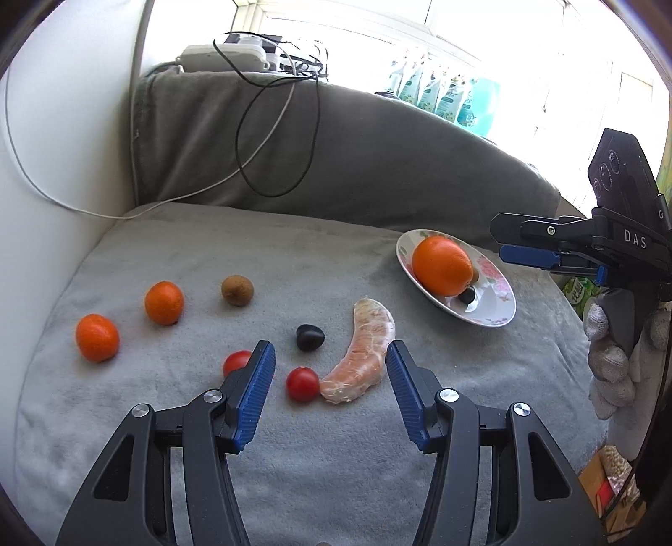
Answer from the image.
How wide is the dark cherry, for grasping purposes? Use centimetres. No need to be exact. Answer in JSON.
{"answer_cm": 2}
how far is the longan seen at x=237, y=289 from the floral plate seen at x=499, y=313 in real life
Use centimetres. No need to be exact. Answer in JSON.
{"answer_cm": 30}
dist the dark cherry seen at x=309, y=337 to the peeled citrus segment seen at x=367, y=353? Use centimetres. No need to be exact. Answer in JSON.
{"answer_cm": 5}
